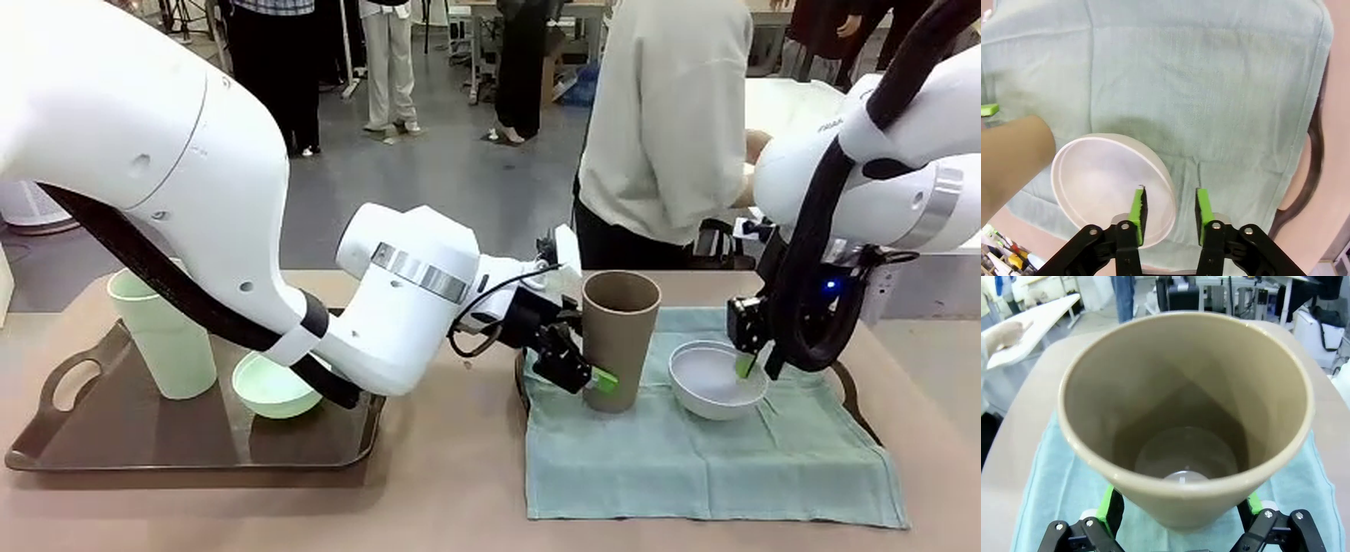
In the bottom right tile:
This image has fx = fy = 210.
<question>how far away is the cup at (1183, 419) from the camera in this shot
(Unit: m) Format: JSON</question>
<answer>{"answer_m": 0.152}</answer>
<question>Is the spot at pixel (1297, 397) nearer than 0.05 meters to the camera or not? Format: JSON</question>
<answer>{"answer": false}</answer>
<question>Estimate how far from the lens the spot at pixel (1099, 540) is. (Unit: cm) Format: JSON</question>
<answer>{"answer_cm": 7.9}</answer>
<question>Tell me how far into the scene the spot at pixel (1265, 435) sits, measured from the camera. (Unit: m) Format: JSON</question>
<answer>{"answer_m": 0.103}</answer>
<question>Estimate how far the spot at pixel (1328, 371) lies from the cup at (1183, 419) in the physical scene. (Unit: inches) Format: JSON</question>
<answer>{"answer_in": 87.5}</answer>
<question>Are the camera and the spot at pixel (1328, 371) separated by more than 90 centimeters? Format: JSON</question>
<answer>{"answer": true}</answer>
